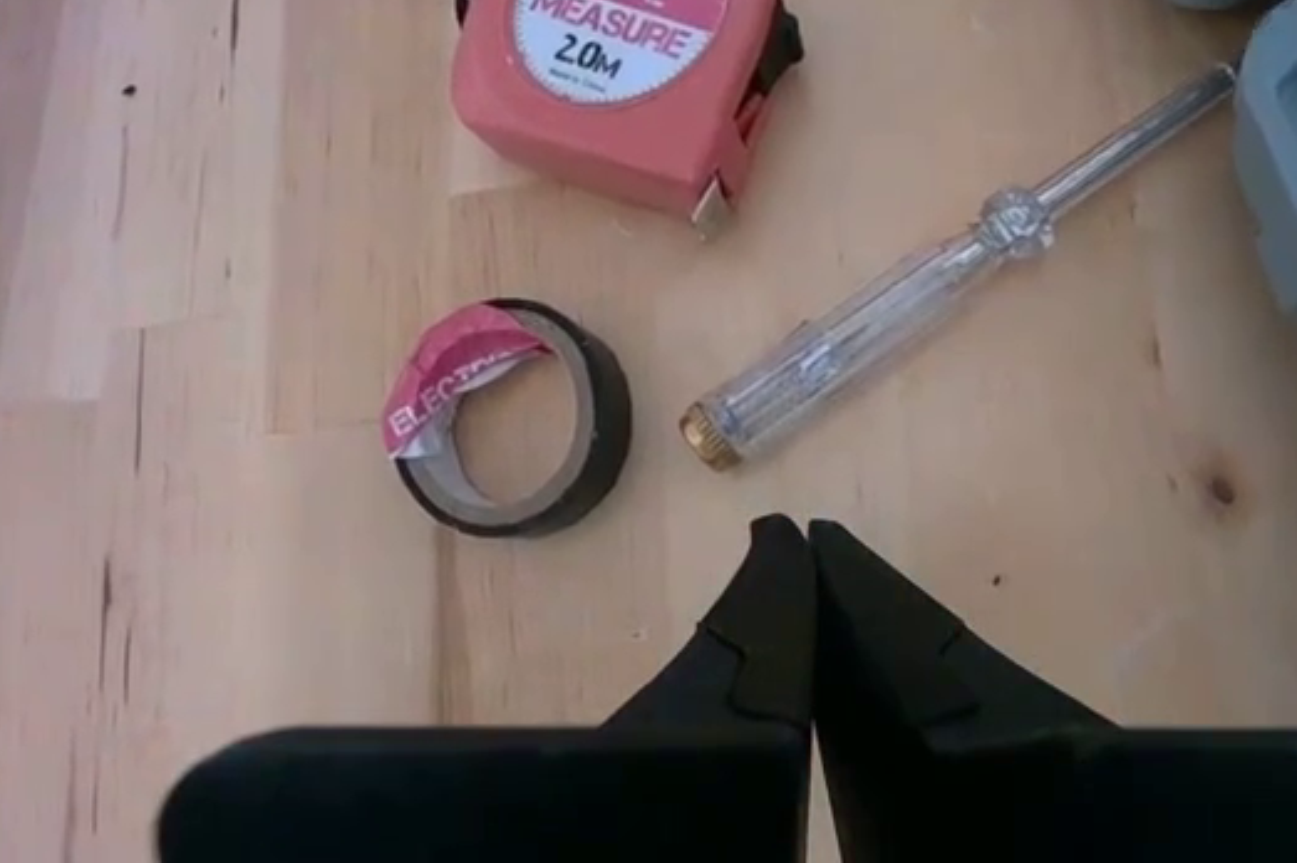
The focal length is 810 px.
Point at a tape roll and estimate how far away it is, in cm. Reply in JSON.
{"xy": [502, 331], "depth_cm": 14.7}
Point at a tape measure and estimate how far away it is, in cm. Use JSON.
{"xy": [623, 65], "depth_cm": 14.2}
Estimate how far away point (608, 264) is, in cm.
15.8
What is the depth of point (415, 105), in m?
0.17
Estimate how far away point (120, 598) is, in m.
0.17
